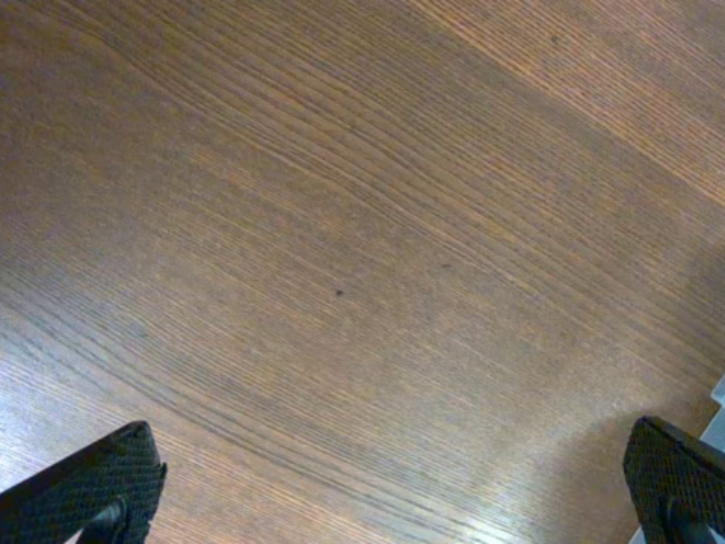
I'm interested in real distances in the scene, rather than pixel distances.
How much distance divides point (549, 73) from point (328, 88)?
4.83 inches

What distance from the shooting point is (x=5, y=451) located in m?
0.305

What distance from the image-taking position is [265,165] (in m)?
0.277

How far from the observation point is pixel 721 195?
0.891 feet

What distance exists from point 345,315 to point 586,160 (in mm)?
165

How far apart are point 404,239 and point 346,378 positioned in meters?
0.089

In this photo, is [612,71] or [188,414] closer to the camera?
[612,71]

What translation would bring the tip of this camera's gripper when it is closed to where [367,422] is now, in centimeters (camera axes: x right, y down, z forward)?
(-0.3, 5.7, 20.2)

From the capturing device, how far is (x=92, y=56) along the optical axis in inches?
10.68

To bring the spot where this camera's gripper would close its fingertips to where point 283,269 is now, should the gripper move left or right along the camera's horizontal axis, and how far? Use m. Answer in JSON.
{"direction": "left", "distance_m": 0.051}

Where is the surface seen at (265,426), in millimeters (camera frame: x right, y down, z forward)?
(-58, 93, 299)

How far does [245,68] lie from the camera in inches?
10.62

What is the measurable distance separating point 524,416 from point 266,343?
0.162 metres

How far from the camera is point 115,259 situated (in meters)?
0.286

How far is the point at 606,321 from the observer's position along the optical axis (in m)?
0.284

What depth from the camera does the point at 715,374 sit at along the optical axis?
0.287 metres

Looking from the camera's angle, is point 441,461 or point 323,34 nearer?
point 323,34

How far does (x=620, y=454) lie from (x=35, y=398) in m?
0.356

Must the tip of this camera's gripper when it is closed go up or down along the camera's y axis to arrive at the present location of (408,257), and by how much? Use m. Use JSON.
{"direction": "up", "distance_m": 0.042}

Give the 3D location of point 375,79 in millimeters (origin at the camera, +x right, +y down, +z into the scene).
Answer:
(7, -105, 269)

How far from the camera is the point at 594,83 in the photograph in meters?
0.265

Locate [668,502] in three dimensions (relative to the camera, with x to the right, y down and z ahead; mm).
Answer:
(52, 39, 79)

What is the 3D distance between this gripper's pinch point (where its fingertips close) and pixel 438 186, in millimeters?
202

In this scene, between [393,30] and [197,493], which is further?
[197,493]

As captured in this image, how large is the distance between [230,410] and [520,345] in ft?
0.582
